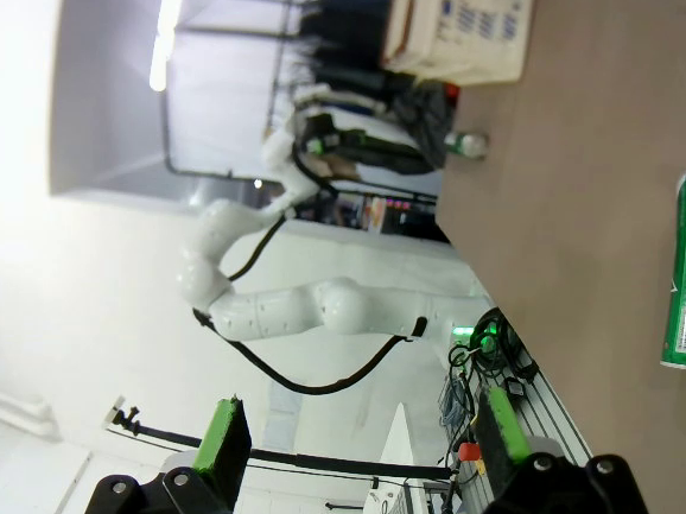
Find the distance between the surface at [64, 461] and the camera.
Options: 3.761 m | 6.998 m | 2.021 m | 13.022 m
2.021 m
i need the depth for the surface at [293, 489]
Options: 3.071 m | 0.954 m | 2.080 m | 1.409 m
2.080 m
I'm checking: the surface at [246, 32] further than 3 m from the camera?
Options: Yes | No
No
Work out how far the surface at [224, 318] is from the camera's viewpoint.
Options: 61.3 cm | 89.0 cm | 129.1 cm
89.0 cm
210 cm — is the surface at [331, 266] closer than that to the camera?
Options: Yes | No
Yes
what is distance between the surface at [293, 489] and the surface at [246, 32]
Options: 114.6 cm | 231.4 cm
231.4 cm
